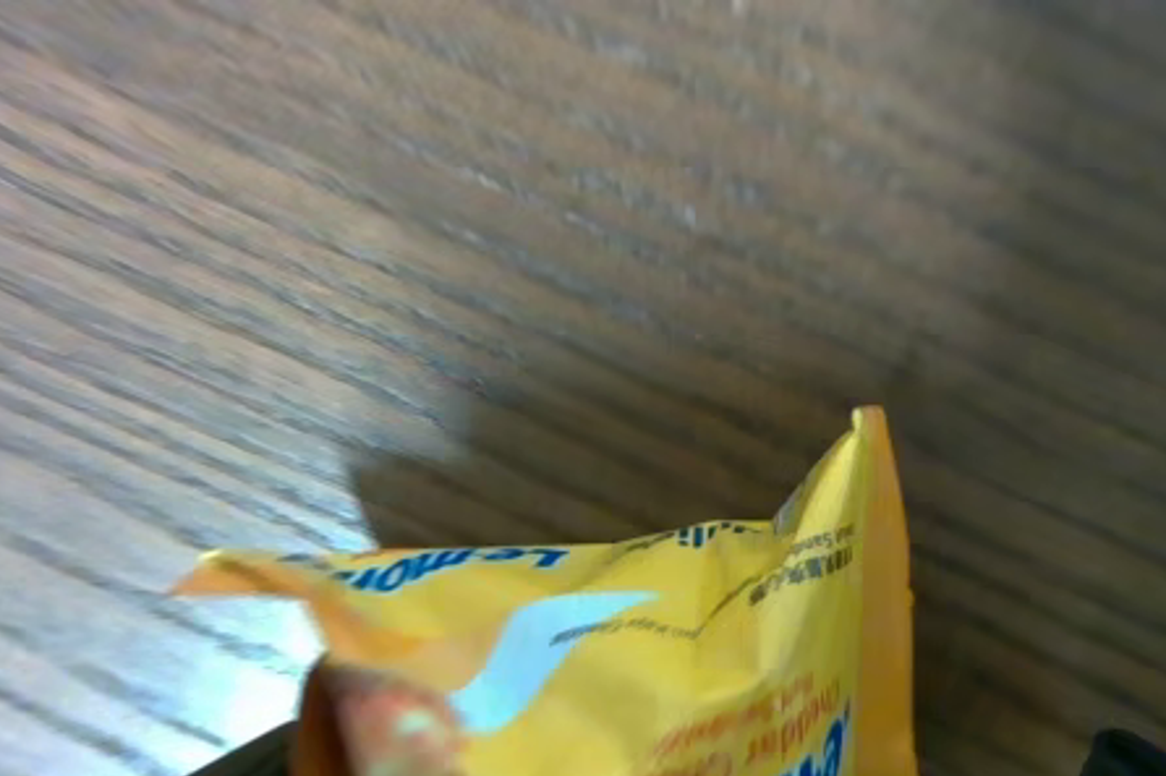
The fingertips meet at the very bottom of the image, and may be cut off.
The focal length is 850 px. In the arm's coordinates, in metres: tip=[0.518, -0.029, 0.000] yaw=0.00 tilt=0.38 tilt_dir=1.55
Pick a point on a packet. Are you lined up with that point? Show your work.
Packet: pixel (605, 761)
Spot straight below the gripper: (693, 772)
Error right in the picture ≈ -0.007 m
Error up in the picture ≈ 0.013 m
Picture right, in the arm's axes = (cos(yaw), sin(yaw)) = (cos(0.00), sin(0.00)) = (1.000, 0.000)
Picture up, in the arm's axes = (-sin(yaw), cos(yaw)) = (0.000, 1.000)
Move = error right × picture right + error up × picture up = -0.007 × (1.000, 0.000) + 0.013 × (0.000, 1.000) = (-0.007, 0.013) m
Goal = tip + move = (0.518, -0.029) + (-0.007, 0.013) = (0.511, -0.016) m
Length of the move = √((-0.007)² + 0.013²) = 0.015 m
Lined up (within 0.02 m)? 0.015 < 0.02, so yes
